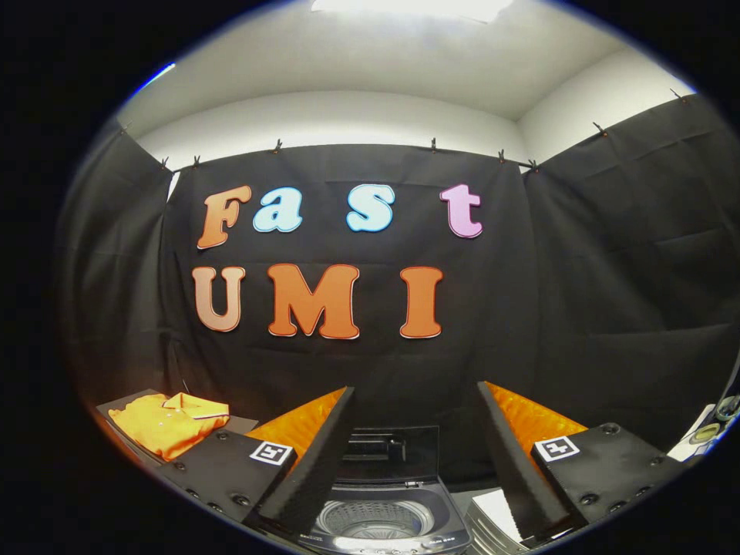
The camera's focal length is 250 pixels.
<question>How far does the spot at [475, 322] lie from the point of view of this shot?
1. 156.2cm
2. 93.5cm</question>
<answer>2</answer>
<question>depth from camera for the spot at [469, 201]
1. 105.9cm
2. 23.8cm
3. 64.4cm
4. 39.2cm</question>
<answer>1</answer>
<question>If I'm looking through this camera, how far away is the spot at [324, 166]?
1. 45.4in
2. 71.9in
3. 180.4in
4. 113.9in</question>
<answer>1</answer>
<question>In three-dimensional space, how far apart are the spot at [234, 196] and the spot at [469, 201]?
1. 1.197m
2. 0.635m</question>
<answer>1</answer>
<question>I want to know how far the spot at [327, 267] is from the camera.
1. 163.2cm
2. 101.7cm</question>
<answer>2</answer>
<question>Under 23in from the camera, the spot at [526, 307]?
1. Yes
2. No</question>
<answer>2</answer>
